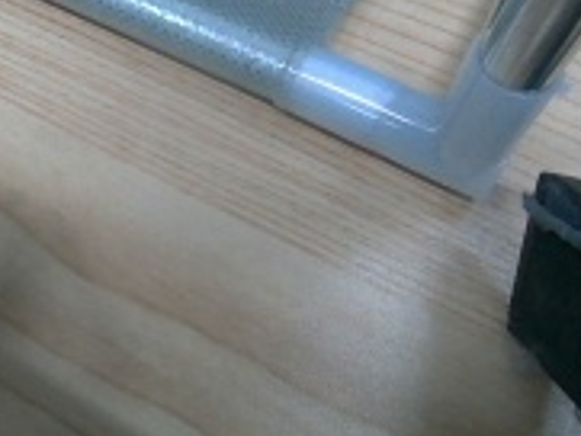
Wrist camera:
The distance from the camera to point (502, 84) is 9.9 cm.
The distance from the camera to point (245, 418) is 10.8 cm.
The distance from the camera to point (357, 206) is 12.2 cm.
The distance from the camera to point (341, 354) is 11.1 cm.
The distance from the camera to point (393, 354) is 11.2 cm.
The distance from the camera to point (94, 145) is 12.2 cm.
